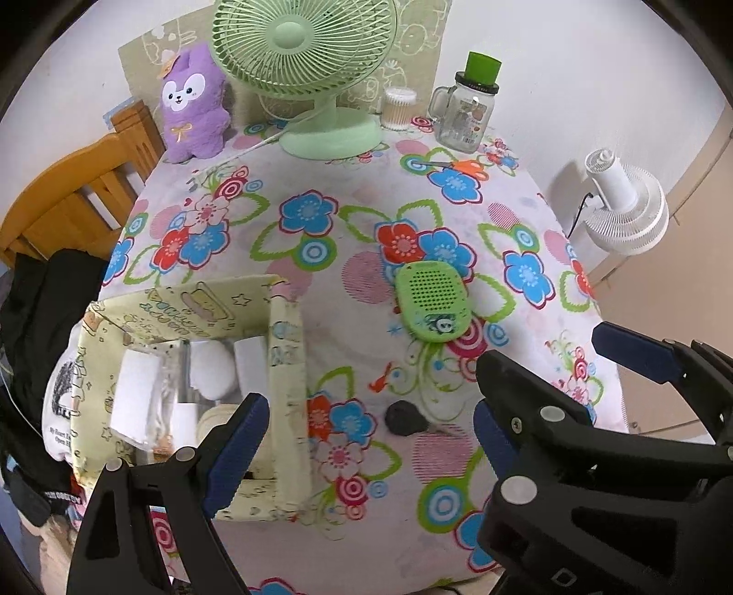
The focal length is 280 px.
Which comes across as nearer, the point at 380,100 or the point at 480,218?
the point at 480,218

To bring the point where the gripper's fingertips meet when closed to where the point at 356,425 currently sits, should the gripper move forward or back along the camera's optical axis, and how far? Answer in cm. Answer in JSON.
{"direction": "forward", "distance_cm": 10.4}

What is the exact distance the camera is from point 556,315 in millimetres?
295

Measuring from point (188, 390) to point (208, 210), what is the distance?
0.830 feet

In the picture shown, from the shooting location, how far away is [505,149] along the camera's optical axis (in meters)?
0.442

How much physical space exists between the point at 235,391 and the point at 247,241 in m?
0.182

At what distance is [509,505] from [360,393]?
0.701ft

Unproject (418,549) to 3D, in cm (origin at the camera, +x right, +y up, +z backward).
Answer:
(4.5, -20.8, -18.9)

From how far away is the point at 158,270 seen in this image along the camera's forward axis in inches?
11.16

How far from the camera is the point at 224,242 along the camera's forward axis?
305mm

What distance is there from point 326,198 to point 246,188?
125mm

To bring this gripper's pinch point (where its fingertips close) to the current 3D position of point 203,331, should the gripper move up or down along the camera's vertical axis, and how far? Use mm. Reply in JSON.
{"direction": "up", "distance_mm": 24}

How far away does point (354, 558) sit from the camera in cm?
18.3

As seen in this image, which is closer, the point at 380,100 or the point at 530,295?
the point at 530,295

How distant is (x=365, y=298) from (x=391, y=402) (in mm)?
107

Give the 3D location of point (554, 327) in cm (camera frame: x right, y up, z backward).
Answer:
(22.4, -1.0, -28.8)

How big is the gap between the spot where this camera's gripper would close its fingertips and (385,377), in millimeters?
125

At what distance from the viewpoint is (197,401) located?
0.687 feet

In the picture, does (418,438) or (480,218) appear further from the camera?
(480,218)

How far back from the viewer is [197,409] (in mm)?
189

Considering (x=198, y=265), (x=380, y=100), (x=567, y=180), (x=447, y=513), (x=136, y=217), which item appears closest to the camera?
(x=447, y=513)

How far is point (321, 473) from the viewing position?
21.5 cm

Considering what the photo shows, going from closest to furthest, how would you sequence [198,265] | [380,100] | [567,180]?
[198,265] → [380,100] → [567,180]

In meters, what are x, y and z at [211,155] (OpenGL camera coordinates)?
(-0.277, 0.289, -0.377)

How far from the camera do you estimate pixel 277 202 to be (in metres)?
0.334

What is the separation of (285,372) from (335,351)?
0.103 m

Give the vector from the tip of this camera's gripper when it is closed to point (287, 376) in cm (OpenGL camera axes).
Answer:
(-4.8, 0.1, -2.8)
